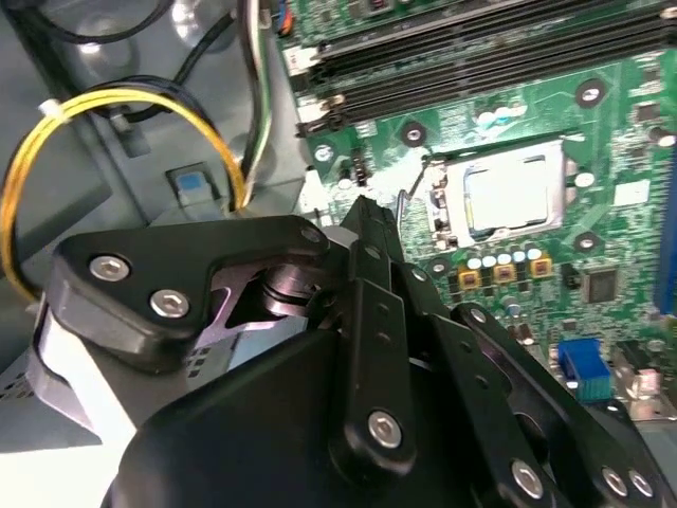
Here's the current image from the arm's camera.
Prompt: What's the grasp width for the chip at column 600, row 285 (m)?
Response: 0.018 m

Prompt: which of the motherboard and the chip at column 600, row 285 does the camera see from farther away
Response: The chip

